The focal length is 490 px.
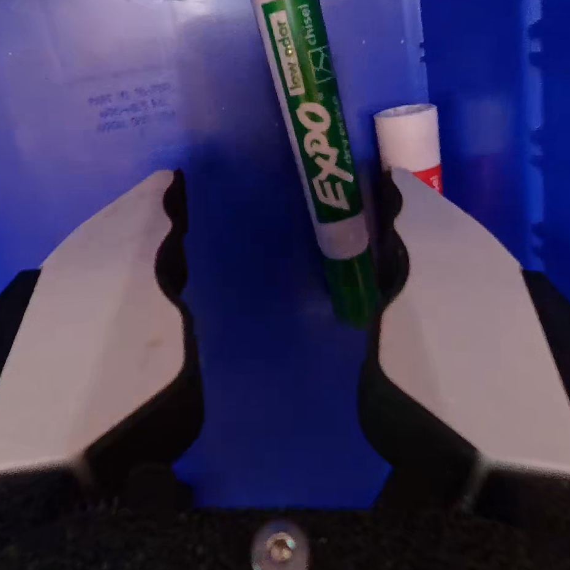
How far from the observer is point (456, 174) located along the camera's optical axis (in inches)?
5.86

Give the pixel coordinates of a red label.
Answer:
(431, 179)

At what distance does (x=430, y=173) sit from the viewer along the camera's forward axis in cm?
14.4

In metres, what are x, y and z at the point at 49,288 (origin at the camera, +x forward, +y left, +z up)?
(0.087, 0.041, 0.000)

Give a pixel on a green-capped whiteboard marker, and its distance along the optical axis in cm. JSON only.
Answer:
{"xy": [307, 109], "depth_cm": 13.2}

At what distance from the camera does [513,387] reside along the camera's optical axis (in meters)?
0.07

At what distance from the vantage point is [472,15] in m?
0.12

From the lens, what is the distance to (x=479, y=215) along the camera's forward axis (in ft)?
0.47

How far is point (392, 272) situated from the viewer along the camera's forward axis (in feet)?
0.34

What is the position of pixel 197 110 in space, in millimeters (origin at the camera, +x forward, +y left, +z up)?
(146, 27, 55)

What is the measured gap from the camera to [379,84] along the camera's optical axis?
0.15 m

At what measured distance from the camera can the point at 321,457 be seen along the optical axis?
211 millimetres
